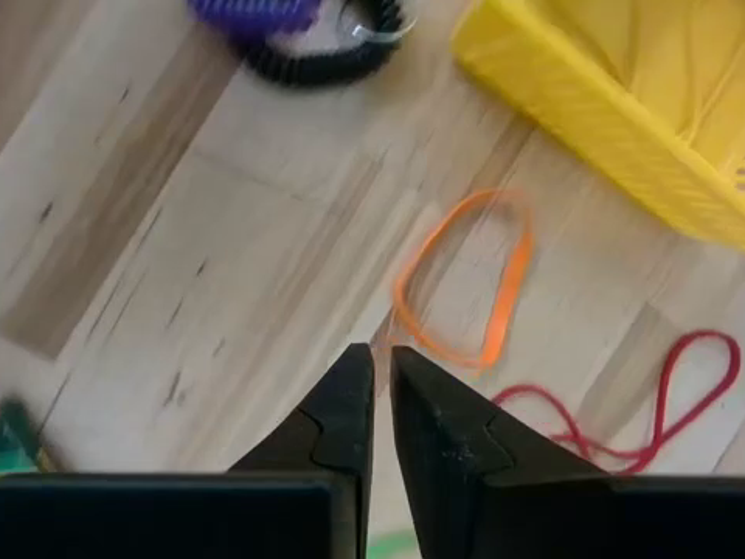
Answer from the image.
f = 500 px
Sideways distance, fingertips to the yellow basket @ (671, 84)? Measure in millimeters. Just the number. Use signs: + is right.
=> 120
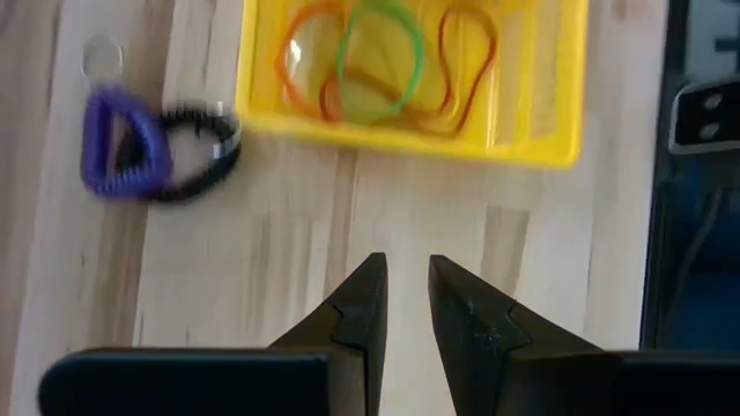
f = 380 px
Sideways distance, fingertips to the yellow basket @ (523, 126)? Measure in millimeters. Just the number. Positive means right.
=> 71
